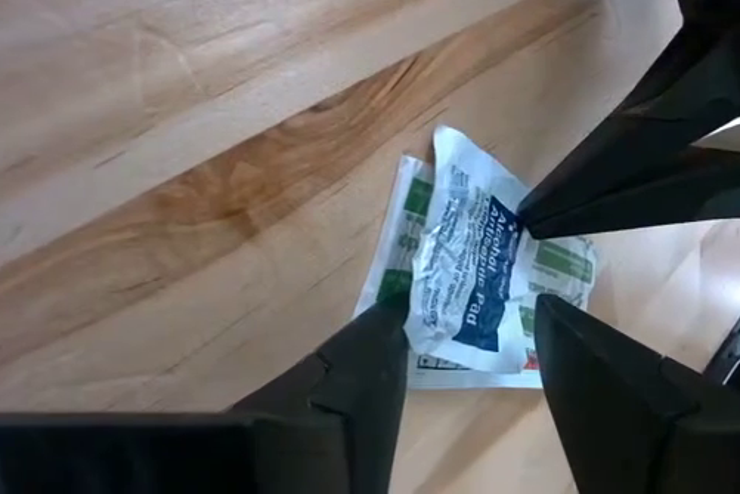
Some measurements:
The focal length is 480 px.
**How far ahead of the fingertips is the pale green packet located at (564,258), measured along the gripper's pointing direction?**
About 3.7 cm.

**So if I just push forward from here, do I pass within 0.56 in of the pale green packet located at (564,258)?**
No.

